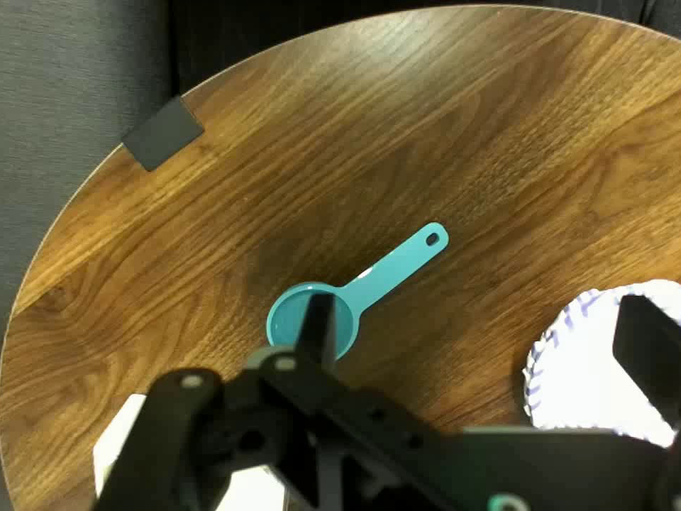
Along the camera's optical axis, how much farther is pixel (82, 378) than the teal scoop at (382, 277)?
About 2.5 in.
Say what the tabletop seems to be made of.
It seems to be made of wood or a wood-look laminate.
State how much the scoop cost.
Can't tell from the photo.
What's the distance to pixel (13, 67) from the camera position?
About 38.6 in.
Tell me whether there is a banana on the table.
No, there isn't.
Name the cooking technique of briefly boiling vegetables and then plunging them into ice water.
Blanching.
